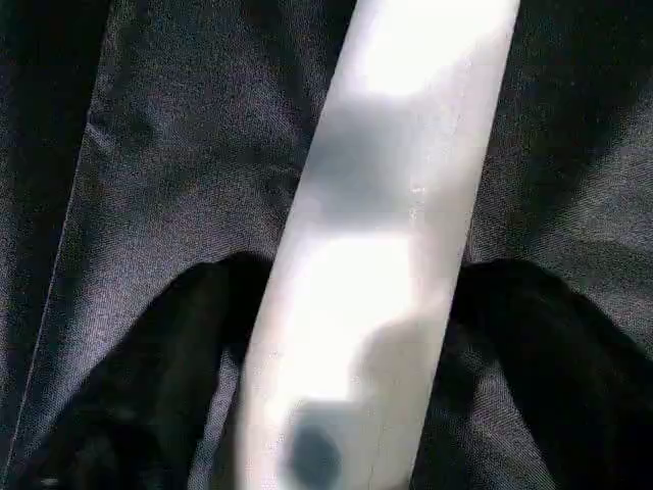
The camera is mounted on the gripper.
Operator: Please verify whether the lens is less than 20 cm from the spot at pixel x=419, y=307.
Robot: yes
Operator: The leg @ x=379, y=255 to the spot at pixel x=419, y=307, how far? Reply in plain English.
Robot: Around 1.2 cm.
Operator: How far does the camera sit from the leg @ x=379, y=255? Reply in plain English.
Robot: It's about 6.9 cm away.
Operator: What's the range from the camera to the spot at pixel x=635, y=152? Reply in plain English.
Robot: 9.4 cm, roughly.
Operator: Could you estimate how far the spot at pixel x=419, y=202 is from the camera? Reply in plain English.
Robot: Around 7.1 cm.
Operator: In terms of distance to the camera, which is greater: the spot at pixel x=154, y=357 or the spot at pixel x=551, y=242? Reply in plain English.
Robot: The spot at pixel x=551, y=242 is the farther one.
